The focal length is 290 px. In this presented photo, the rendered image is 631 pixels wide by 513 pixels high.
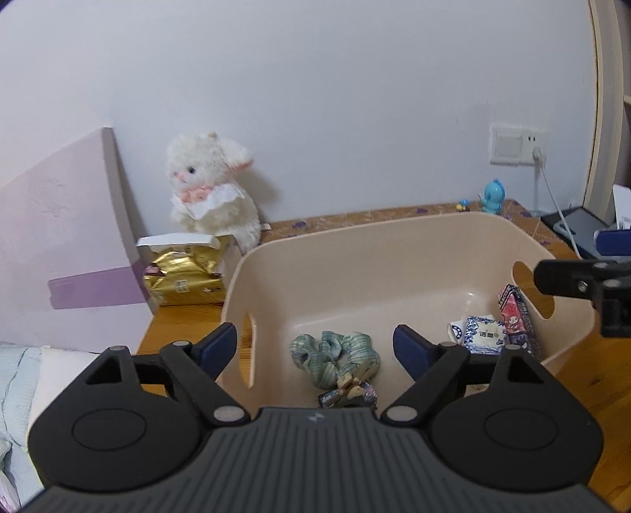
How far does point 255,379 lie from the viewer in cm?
23.5

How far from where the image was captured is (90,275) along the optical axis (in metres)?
0.536

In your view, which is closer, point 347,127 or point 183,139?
point 183,139

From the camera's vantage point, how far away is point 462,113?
487mm

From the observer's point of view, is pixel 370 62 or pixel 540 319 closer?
pixel 540 319

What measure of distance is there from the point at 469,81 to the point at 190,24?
0.543 metres

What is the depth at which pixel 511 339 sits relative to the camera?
0.781 feet

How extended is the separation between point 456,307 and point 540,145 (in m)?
0.511

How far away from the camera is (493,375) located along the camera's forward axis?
0.232 feet

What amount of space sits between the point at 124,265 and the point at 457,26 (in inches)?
32.68

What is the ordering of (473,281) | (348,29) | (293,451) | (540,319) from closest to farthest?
(293,451)
(540,319)
(473,281)
(348,29)

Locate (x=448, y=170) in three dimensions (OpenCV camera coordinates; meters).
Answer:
(0.278, -0.182, 0.555)

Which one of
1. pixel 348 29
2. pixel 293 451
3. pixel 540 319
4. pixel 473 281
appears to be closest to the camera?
pixel 293 451

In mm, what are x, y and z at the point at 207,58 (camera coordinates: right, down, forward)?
(-197, -360, 417)

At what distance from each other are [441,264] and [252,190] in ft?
1.288

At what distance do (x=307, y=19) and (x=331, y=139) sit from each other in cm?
23.6

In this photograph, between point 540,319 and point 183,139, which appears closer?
point 540,319

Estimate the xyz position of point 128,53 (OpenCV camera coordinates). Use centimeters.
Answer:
(-36.7, -39.8, 38.3)

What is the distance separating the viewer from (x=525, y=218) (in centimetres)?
50.2

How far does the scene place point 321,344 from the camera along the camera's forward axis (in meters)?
0.299

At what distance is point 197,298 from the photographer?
0.406 meters

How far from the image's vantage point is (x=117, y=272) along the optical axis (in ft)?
1.751

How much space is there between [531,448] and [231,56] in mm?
584
